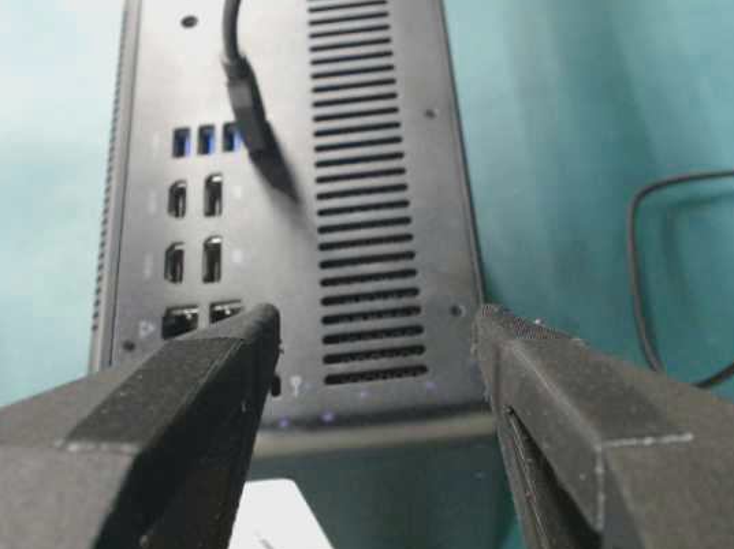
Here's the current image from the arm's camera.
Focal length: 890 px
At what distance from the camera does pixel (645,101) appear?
Pixel (645,101) appears at a camera distance of 52.1 centimeters.

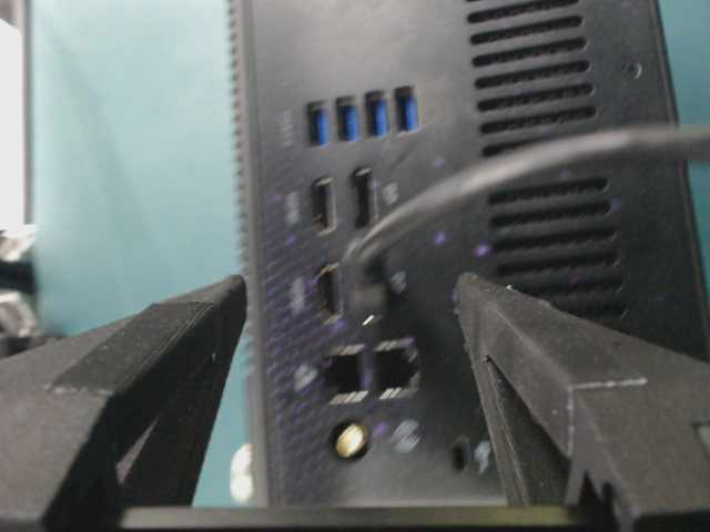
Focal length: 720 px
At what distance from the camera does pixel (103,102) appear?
Pixel (103,102) appears at a camera distance of 44.1 centimeters.

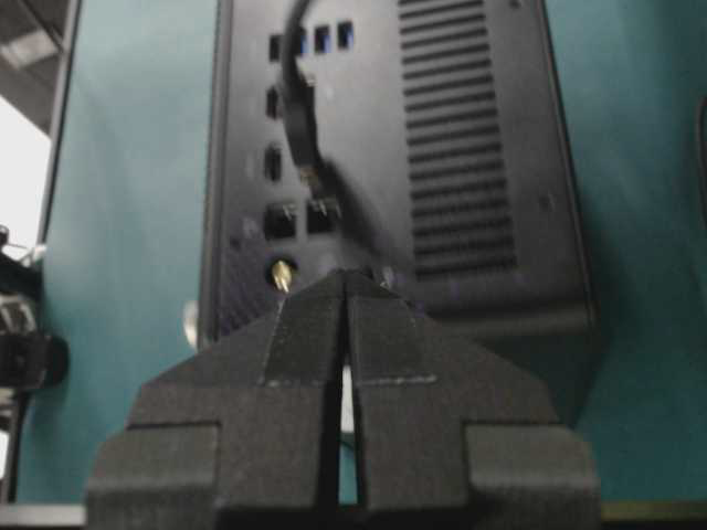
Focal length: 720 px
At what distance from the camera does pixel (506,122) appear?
Pixel (506,122) appears at a camera distance of 22.1 centimeters.

